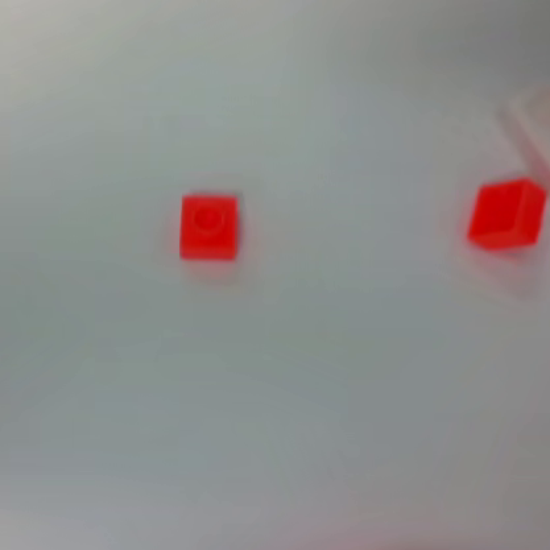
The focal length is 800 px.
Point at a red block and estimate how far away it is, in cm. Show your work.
Position in the image: (509, 207)
Endpoints: (501, 248), (513, 181)
Size in the image = sqrt((513 - 501)^2 + (248 - 181)^2) = 68 px
True size: about 1.8 cm
Depth = focal length * true size / size in the image = 800 * 1.8 / 68 = 21.2 cm
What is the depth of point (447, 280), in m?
0.223
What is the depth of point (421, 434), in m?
0.215
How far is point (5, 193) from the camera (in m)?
0.233
